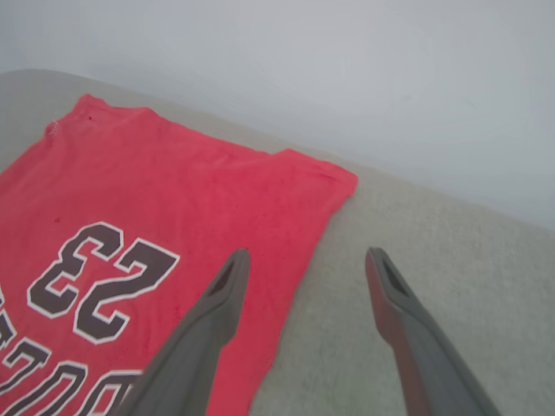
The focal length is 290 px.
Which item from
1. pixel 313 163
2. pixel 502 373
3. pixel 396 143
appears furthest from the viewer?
pixel 396 143

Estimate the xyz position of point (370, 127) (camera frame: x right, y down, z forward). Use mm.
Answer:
(142, -121, 423)

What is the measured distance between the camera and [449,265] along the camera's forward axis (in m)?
0.236

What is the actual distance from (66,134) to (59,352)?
10.03 inches

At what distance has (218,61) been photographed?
463mm

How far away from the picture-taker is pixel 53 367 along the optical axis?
20.6 centimetres

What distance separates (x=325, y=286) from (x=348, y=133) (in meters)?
0.298

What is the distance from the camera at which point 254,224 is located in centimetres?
26.3

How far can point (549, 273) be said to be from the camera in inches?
9.10

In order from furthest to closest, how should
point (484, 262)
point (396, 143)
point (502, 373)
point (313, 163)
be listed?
point (396, 143)
point (313, 163)
point (484, 262)
point (502, 373)

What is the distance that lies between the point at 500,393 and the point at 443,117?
0.312 meters

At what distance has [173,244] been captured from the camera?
0.833ft

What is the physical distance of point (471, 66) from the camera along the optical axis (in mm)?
300

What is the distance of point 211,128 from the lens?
357 mm

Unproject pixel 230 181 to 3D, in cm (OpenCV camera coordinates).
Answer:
(-4.6, -2.6, 29.2)

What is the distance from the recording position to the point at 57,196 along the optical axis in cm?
29.6

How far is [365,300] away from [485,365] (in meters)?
0.094

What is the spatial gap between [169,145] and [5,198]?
0.542 feet

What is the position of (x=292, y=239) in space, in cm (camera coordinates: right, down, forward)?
(1.4, 2.8, 25.2)

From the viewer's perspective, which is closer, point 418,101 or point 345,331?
point 345,331

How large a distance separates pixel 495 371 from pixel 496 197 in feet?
1.035

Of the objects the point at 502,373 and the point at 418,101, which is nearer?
the point at 502,373

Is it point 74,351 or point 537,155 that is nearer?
point 74,351
